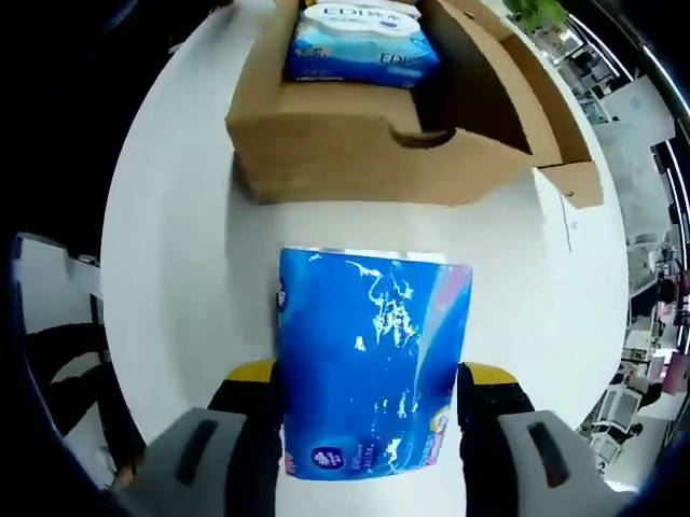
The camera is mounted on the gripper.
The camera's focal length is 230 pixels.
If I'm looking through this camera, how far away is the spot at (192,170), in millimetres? Around 137 mm.
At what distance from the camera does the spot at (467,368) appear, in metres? Around 0.091 m.
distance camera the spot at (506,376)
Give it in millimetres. Around 78 mm.
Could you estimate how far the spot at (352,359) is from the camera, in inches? Around 3.5 in.
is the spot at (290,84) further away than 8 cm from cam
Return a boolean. True
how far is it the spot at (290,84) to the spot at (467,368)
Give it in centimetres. Around 25.5 cm.
